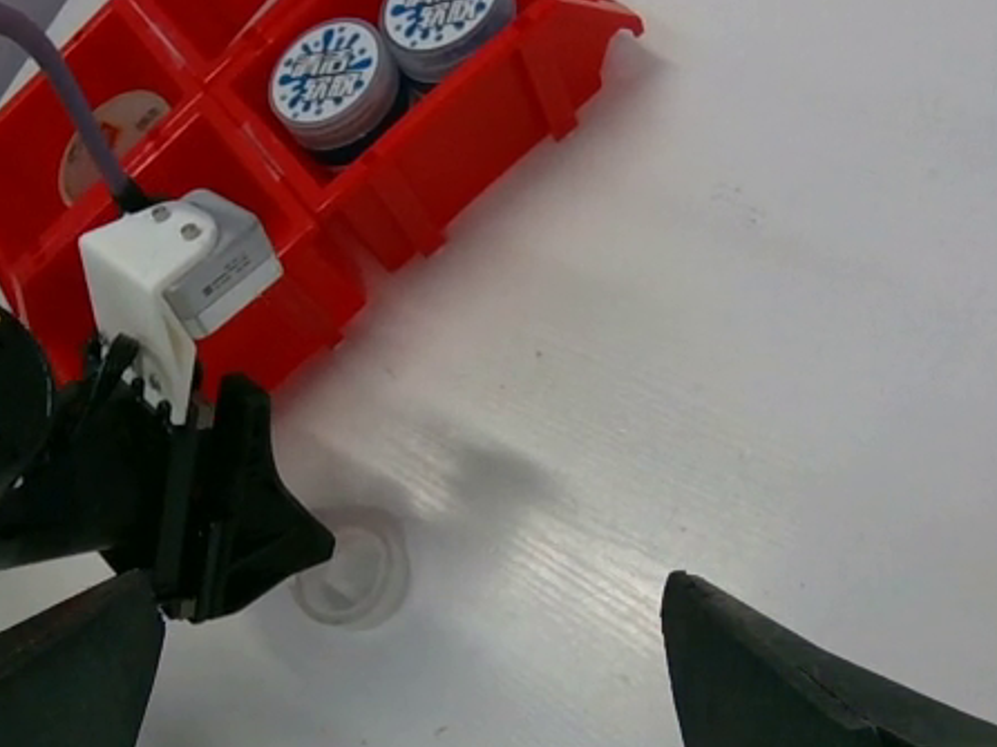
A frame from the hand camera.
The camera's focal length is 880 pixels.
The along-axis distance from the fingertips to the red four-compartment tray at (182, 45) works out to 0.394 m.
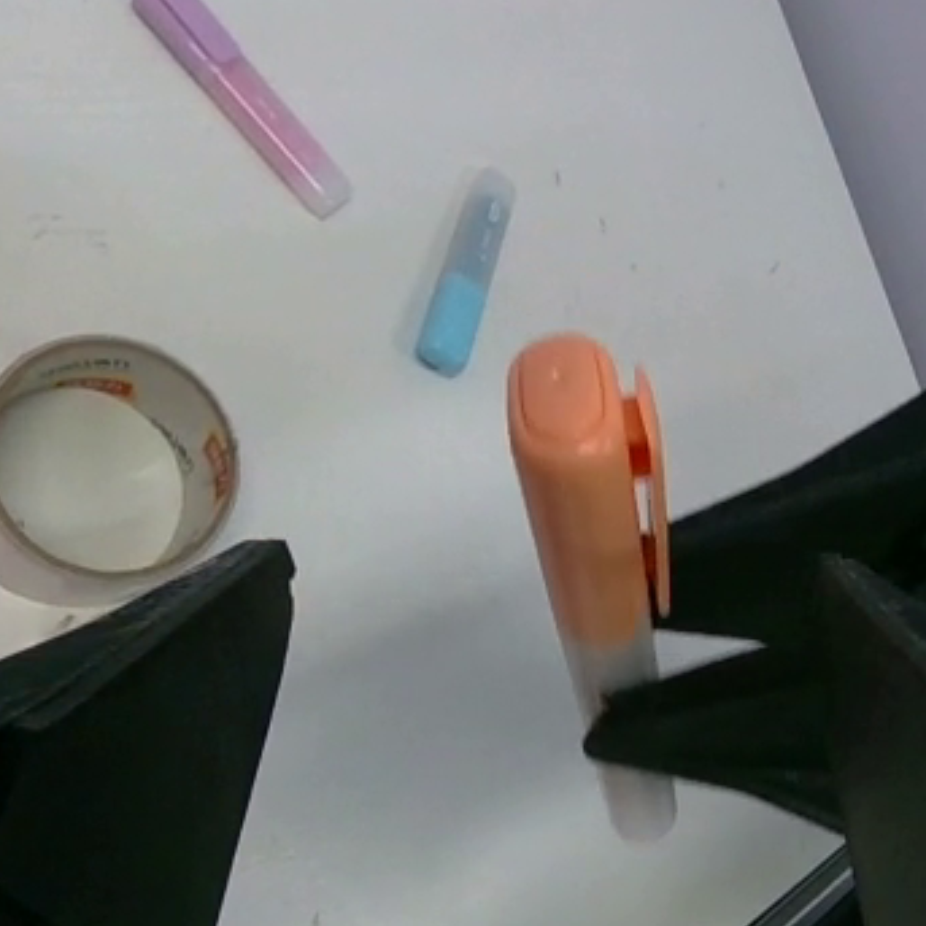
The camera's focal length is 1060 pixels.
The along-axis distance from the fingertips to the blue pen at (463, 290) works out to 0.290 m.
